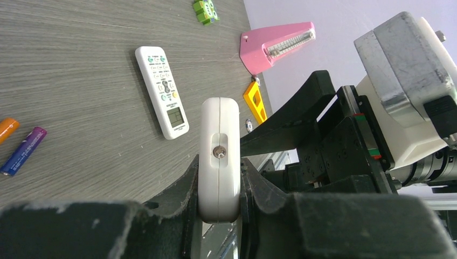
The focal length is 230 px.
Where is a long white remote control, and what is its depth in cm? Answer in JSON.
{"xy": [151, 58], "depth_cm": 31.8}
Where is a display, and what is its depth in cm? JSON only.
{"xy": [175, 116], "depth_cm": 34.0}
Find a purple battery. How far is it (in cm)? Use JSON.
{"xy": [10, 168], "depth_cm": 17.8}
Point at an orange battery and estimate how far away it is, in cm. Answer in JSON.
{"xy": [10, 124], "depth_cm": 18.3}
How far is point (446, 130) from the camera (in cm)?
9.4
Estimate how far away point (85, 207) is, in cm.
3.3
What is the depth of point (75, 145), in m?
0.231
